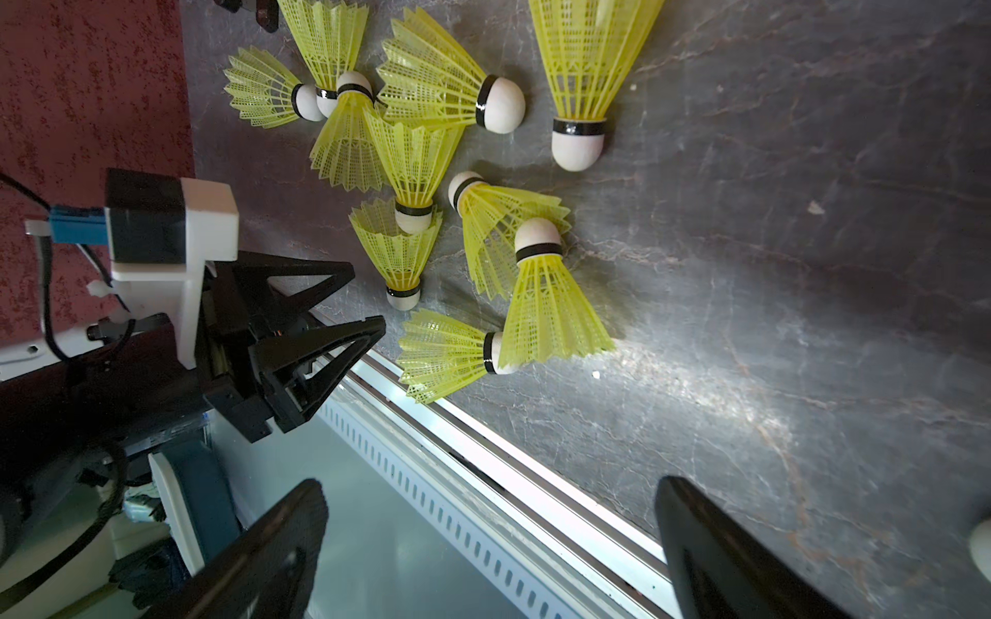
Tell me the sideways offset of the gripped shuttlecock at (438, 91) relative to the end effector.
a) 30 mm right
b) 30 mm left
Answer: b) 30 mm left
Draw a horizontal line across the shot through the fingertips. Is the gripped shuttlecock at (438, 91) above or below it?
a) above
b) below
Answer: a) above
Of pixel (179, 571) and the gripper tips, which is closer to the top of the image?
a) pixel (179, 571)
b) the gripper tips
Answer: b) the gripper tips
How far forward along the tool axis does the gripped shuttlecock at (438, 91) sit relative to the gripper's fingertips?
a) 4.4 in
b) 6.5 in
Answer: b) 6.5 in
